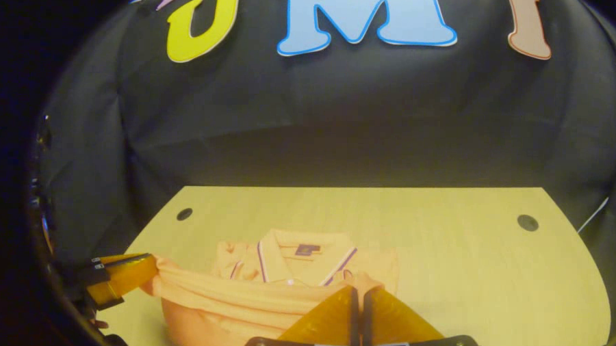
How much extra depth does point (199,87) have over point (541,155)? (Unit: m) Tell me briefly. Answer: Around 0.202 metres, I think.
Give me the range from the camera to point (282,239). (Unit: m) Tell me briefly. Answer: Roughly 0.383 metres from the viewpoint.
Tell me how far into the scene point (519,305) sits, measured from the camera. (Unit: m) Tell me briefly. Answer: About 0.139 metres from the camera.
Point (452,143) — depth? (Unit: m) Tell me briefly. Answer: Somewhere near 0.396 metres.
Give me the depth of point (413,338). (Unit: m) Answer in a sentence. Answer: It's 0.061 metres away.
how far is point (413,338) from point (282,239) in real life
(Unit: m) Tell me briefly. Answer: ~0.339 metres
What is the distance between the camera and point (340,262)? (Unit: m) Answer in a sentence. Answer: It's 0.317 metres away.
